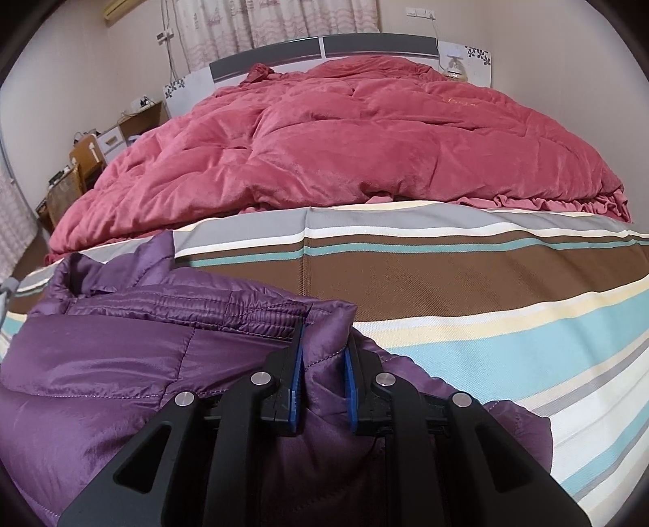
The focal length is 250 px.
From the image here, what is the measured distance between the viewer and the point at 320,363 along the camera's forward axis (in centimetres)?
9.3

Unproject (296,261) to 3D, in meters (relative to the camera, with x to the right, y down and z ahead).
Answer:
(-0.020, -0.006, 0.164)

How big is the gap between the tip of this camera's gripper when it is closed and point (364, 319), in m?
0.023

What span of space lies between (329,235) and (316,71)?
1655 millimetres

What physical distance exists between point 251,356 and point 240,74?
220.8cm

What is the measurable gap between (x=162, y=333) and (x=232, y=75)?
7.239 feet

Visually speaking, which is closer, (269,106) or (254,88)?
(269,106)

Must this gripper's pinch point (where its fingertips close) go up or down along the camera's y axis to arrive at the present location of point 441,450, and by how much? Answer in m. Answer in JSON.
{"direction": "down", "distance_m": 0.018}

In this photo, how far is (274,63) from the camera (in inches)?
55.65

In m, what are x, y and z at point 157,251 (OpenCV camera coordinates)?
(-0.120, -0.014, 0.150)

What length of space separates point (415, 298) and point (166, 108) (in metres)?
2.627

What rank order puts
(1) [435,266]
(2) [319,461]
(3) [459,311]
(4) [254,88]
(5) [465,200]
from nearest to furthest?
(2) [319,461] → (3) [459,311] → (1) [435,266] → (5) [465,200] → (4) [254,88]

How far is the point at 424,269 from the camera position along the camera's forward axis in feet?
0.504

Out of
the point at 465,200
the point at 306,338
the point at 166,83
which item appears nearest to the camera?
the point at 306,338

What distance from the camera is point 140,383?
95 mm

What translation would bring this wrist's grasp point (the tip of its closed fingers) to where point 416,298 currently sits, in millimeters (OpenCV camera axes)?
(52, -20, 11)

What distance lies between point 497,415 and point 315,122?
1.537 feet

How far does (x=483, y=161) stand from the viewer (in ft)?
1.126

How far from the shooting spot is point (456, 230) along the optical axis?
0.572 feet

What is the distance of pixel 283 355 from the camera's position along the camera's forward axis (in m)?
0.090

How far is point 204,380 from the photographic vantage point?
10.0cm

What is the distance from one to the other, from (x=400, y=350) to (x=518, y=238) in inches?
5.60

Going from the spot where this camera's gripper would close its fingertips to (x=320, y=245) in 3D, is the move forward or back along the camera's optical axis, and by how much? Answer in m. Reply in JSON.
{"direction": "forward", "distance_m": 0.042}

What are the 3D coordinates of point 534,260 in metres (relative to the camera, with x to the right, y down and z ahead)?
(0.162, -0.009, 0.145)

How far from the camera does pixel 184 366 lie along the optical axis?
0.344 ft

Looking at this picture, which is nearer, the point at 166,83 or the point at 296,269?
the point at 296,269

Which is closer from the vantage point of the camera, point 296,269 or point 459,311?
point 459,311
